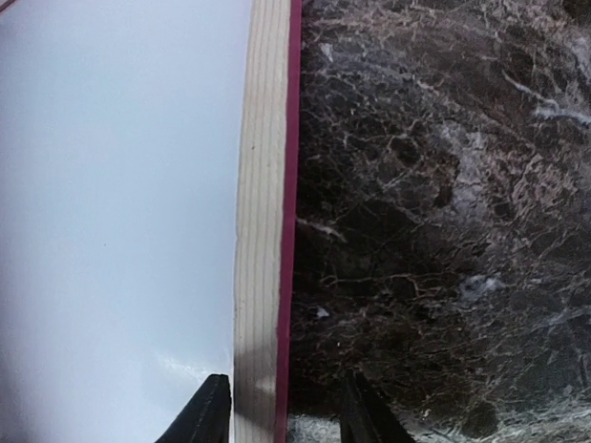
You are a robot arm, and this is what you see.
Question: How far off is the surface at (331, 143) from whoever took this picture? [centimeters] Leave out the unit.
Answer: 11.0

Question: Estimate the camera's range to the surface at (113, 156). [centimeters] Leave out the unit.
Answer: 12.7

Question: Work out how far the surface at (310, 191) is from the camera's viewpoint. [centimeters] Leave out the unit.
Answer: 11.1

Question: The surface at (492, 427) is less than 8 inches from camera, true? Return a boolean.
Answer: True

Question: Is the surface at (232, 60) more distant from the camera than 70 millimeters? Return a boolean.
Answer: True

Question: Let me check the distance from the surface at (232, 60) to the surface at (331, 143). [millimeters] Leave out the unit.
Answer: 52

